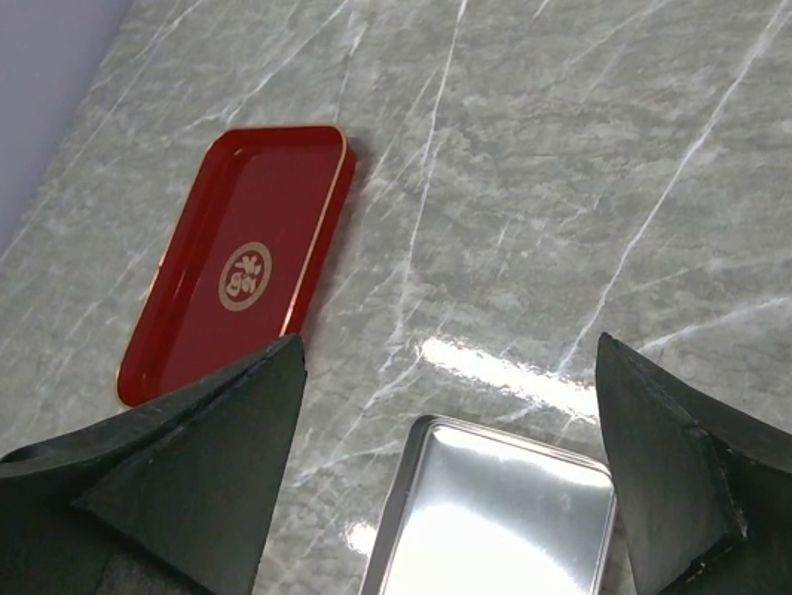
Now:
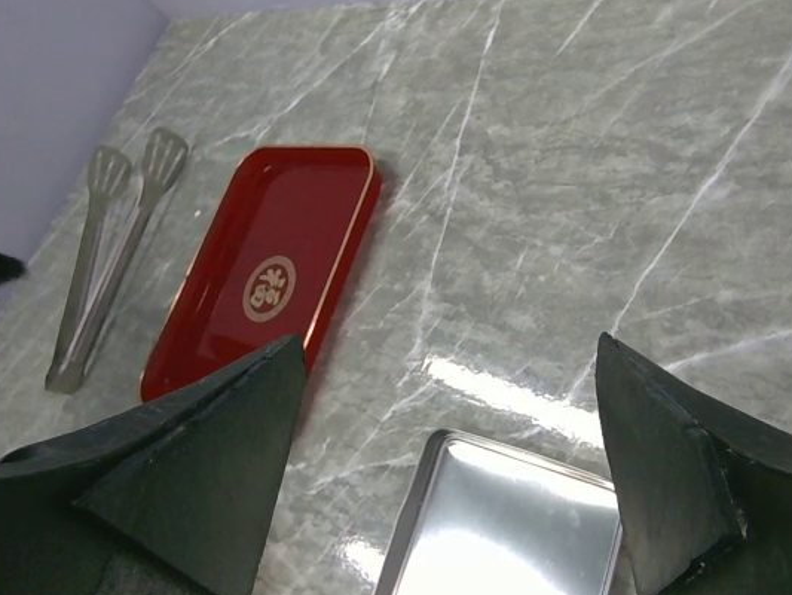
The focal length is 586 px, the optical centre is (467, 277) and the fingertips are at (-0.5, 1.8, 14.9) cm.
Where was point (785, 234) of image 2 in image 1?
[776, 197]
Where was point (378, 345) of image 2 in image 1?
[358, 331]
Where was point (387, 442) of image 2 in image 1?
[370, 430]
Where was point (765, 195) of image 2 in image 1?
[754, 157]
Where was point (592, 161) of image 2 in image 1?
[572, 129]
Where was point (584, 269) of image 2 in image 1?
[568, 243]
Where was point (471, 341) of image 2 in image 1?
[454, 322]
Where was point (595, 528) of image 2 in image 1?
[587, 511]
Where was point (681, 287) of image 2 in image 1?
[669, 258]
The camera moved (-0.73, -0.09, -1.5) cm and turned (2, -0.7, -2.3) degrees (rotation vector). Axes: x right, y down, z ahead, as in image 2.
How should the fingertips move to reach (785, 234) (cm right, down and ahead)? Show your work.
In image 1: (776, 197)
Lens distortion: small
Without the rotation = (776, 197) rotated by (-2, 0.7, 2.3) degrees = (787, 230)
Disparity in y = 230 - 234 = -4 px, too small to triangulate
Depth ≈ 29.5 cm
Right of the camera ≈ 16.2 cm
Down from the camera ≈ -2.2 cm
From the fingertips = (right, down, depth) - fingertips = (16.2, -2.2, 29.5) - (-0.5, 1.8, 14.9) = (16.7, -4.0, 14.6) cm
Between the fingers? no
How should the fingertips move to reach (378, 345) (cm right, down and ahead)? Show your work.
In image 1: (358, 331)
Lens distortion: small
Without the rotation = (358, 331) rotated by (-2, 0.7, 2.3) degrees = (363, 347)
Disparity in x = 363 - 378 = -15 px
Pixels from centre = 363 - 467 = -104 px
Depth = (focal length · move right - pixels from centre · move ahead) / disparity = (586 · (-0.73) - (-104) · (-1.5)) / (-15) = (-427.78 - 156) / (-15) = -583.78 / (-15) = 38.9 cm
Right of the camera = (x - centre x) · depth / focal length = (378 - 467) · 38.9 / 586 = -5.9 cm
Down from the camera = (y - centre y) · depth / focal length = (345 - 277) · 38.9 / 586 = 4.5 cm
From the fingertips = (right, down, depth) - fingertips = (-5.9, 4.5, 38.9) - (-0.5, 1.8, 14.9) = (-5.4, 2.7, 24.0) cm
Between the fingers? no
